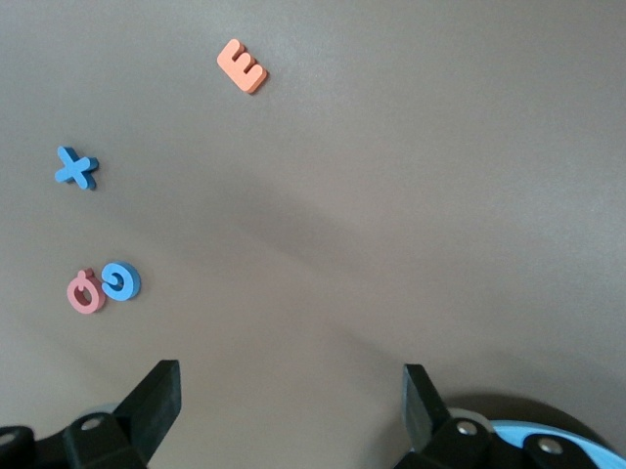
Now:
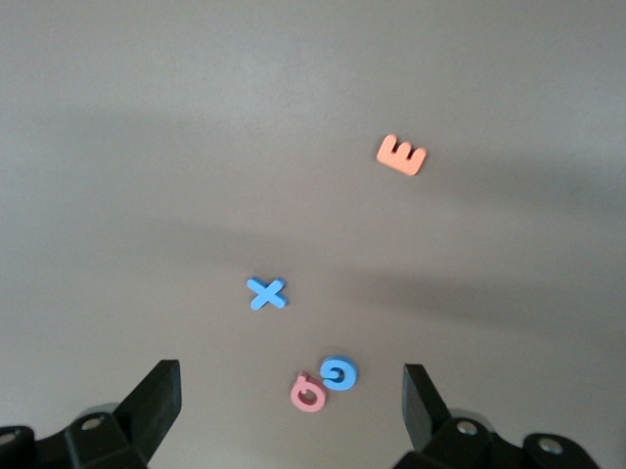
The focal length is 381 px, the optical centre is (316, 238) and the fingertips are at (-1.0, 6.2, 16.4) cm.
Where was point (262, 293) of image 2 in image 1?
[69, 166]
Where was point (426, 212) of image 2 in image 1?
[250, 138]
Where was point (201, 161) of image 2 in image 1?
out of view
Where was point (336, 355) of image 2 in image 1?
[123, 261]
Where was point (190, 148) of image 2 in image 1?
out of view
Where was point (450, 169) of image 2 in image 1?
[284, 99]
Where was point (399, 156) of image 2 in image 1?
[238, 66]
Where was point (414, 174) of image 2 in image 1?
[247, 91]
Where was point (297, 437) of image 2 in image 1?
[63, 335]
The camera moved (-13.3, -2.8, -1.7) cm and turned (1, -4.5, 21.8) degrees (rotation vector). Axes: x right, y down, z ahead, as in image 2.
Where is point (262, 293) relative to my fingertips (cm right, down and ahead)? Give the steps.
Same point in image 1: (69, 166)
Lens distortion: small
Without the rotation = (69, 166) rotated by (-1, 4.5, -21.8) degrees = (102, 263)
Disparity in x = 102 - 262 = -160 px
Pixels from centre = 102 - 316 = -214 px
Depth = (focal length * move right - pixels from centre * move ahead) / disparity = (381 * (-13.3) - (-214) * (-1.7)) / (-160) = (-5067.3 - 363.8) / (-160) = -5431.1 / (-160) = 33.9 cm
Right of the camera = (x - centre x) * depth / focal length = (262 - 316) * 33.9 / 381 = -4.8 cm
Down from the camera = (y - centre y) * depth / focal length = (293 - 238) * 33.9 / 381 = 4.9 cm
From the fingertips = (right, down, depth) - fingertips = (-4.8, 4.9, 33.9) - (-1.0, 6.2, 16.4) = (-3.8, -1.3, 17.5) cm
Between the fingers? no
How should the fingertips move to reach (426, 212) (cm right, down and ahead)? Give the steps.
Same point in image 1: (250, 138)
Lens distortion: small
Without the rotation = (250, 138) rotated by (-1, 4.5, -21.8) degrees = (250, 172)
Disparity in x = 250 - 426 = -176 px
Pixels from centre = 250 - 316 = -66 px
Depth = (focal length * move right - pixels from centre * move ahead) / disparity = (381 * (-13.3) - (-66) * (-1.7)) / (-176) = (-5067.3 - 112.2) / (-176) = -5179.5 / (-176) = 29.4 cm
Right of the camera = (x - centre x) * depth / focal length = (426 - 316) * 29.4 / 381 = 8.5 cm
Down from the camera = (y - centre y) * depth / focal length = (212 - 238) * 29.4 / 381 = -2.0 cm
From the fingertips = (right, down, depth) - fingertips = (8.5, -2.0, 29.4) - (-1.0, 6.2, 16.4) = (9.5, -8.2, 13.0) cm
Between the fingers? no
